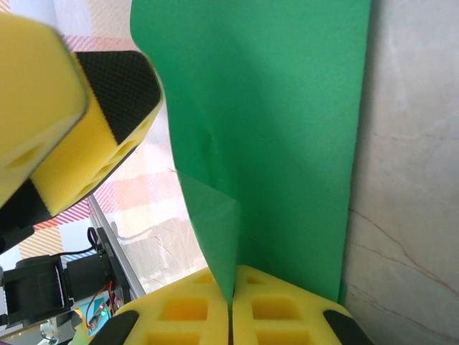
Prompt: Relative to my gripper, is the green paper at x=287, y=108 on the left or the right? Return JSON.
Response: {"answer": "right"}

